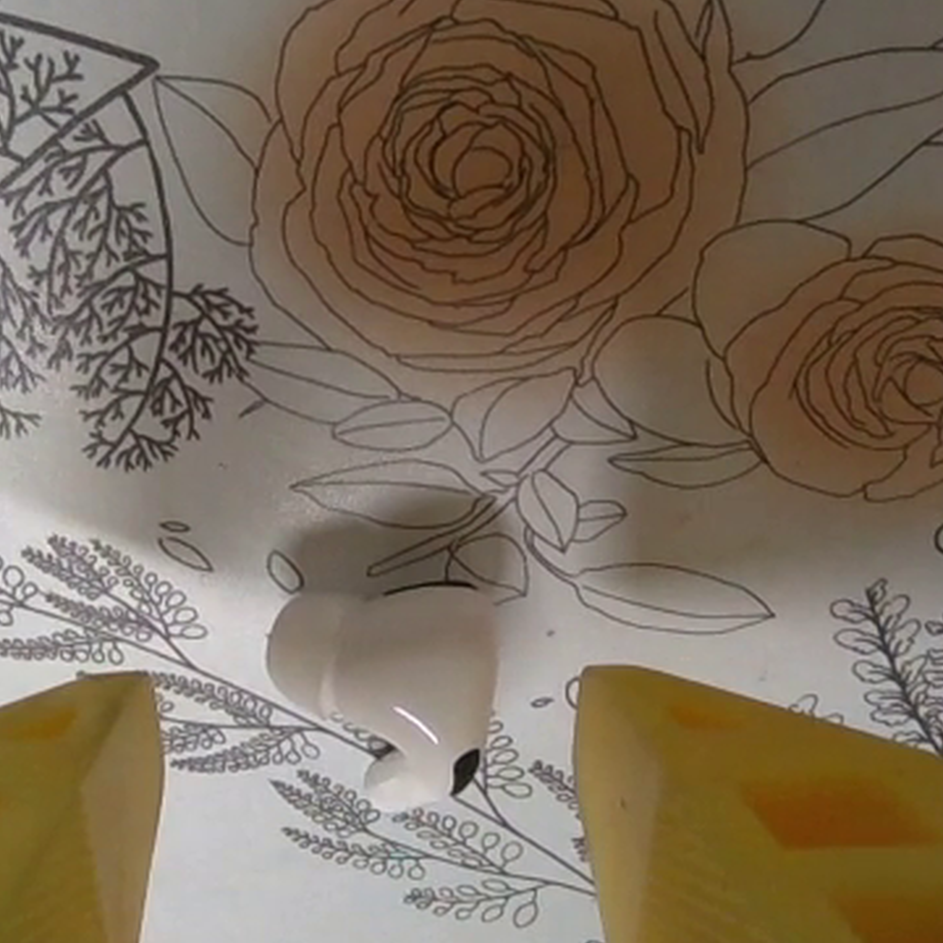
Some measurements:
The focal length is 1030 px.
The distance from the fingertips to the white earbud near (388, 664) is 5 mm.
